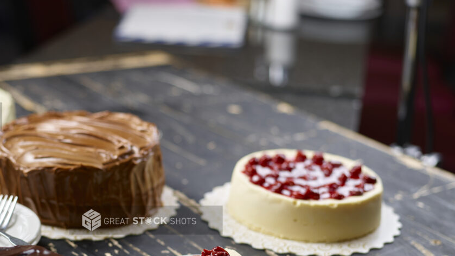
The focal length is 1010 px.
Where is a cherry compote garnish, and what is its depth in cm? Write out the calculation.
Location: (307, 177)
Opposite edges: (243, 171), (376, 182)
Size in the image = √((376 − 243)² + (182 − 171)²) = 133 px
Real size ≈ 17.8 cm
Depth = focal length × real size / size in the image = 1010 × 17.8 / 133 = 135.2 cm
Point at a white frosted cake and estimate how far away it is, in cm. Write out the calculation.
Location: (305, 195)
Opposite edges: (230, 187), (380, 204)
Size in the image = √((380 − 230)² + (204 − 187)²) = 151 px
Real size ≈ 19.6 cm
Depth = focal length × real size / size in the image = 1010 × 19.6 / 151 = 131.1 cm
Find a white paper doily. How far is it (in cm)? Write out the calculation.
Location: (289, 244)
Opposite edges: (202, 217), (393, 241)
Size in the image = √((393 − 202)² + (241 − 217)²) = 193 px
Real size ≈ 24.8 cm
Depth = focal length × real size / size in the image = 1010 × 24.8 / 193 = 129.8 cm
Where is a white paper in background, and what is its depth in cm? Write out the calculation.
Location: (183, 25)
Opposite edges: (117, 25), (245, 26)
Size in the image = √((245 − 117)² + (26 − 25)²) = 128 px
Real size ≈ 28.3 cm
Depth = focal length × real size / size in the image = 1010 × 28.3 / 128 = 223.3 cm
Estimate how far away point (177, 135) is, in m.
1.600
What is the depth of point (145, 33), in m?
2.173
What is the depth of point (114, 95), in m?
1.755
